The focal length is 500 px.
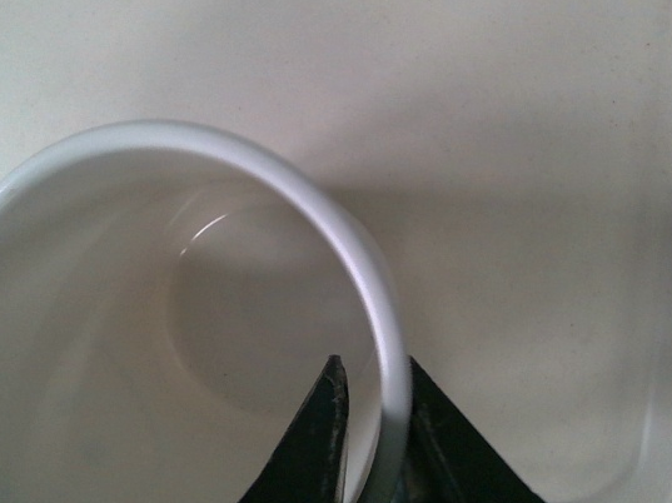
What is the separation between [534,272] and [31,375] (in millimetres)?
144

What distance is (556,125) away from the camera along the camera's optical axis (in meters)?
0.160

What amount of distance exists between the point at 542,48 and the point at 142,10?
0.140m

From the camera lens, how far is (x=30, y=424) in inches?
4.19

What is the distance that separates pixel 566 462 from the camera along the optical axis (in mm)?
160

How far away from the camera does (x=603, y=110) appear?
0.520 ft

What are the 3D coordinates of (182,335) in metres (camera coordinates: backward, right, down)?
(-0.172, -0.054, 0.029)

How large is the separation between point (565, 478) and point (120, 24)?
0.722 ft

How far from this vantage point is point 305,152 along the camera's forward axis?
172 millimetres

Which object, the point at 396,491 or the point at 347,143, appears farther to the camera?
the point at 347,143

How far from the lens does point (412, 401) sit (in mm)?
83

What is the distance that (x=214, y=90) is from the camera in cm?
17.6

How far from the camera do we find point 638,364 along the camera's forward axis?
15.7 centimetres

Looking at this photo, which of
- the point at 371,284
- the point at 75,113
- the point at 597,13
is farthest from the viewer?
the point at 75,113

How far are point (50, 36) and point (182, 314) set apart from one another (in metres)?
0.116

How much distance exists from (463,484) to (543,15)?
0.152 metres

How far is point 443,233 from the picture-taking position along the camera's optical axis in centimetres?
16.5

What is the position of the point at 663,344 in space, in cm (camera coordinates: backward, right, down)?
(-15.5, 10.3, 2.9)

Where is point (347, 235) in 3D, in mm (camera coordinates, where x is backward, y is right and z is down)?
(-78, 2, -2)

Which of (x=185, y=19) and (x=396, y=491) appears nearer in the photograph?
(x=396, y=491)

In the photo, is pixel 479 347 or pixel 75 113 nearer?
pixel 479 347

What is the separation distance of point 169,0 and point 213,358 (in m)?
0.129

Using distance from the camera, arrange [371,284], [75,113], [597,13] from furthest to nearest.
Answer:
[75,113] > [597,13] > [371,284]
